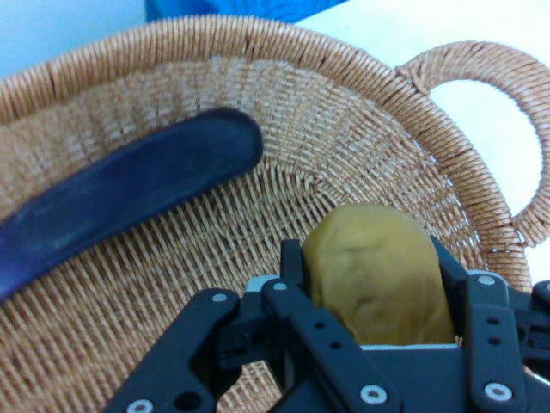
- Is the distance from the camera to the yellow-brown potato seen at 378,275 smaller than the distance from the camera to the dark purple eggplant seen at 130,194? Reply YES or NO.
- YES
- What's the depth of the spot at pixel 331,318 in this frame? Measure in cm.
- Approximately 11.8 cm.
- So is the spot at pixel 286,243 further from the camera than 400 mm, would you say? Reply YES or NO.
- NO
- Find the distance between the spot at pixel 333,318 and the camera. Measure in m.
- Estimated at 0.118 m.
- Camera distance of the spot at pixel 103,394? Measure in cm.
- Depth: 26.0 cm.
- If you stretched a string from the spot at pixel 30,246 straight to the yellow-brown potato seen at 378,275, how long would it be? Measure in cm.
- Looks like 16.9 cm.
